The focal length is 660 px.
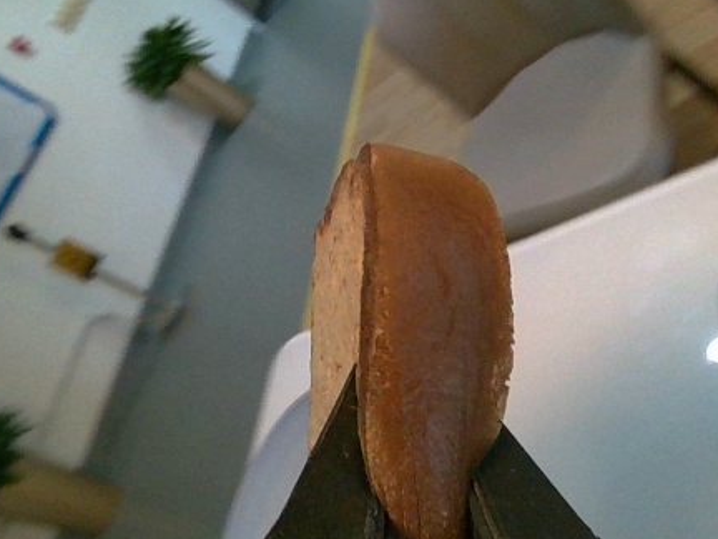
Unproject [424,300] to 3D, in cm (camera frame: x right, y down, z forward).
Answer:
(0.8, 0.4, 7.8)

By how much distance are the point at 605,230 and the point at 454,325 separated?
0.64 m

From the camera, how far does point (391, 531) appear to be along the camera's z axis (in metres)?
0.07

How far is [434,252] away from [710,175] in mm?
620

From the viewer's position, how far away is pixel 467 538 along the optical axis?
75 millimetres

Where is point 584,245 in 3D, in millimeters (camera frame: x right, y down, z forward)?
(230, -25, 677)

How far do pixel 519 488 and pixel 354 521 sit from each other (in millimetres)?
19

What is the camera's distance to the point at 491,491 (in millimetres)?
73

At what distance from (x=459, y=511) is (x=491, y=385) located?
0.01 meters

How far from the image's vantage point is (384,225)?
0.261ft

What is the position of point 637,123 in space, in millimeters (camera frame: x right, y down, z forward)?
(462, -242, 1087)

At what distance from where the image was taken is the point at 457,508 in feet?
0.24

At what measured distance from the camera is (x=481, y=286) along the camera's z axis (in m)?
0.08

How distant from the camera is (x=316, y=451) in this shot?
0.08 meters

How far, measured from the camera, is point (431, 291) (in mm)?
78

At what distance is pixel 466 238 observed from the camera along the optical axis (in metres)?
0.08
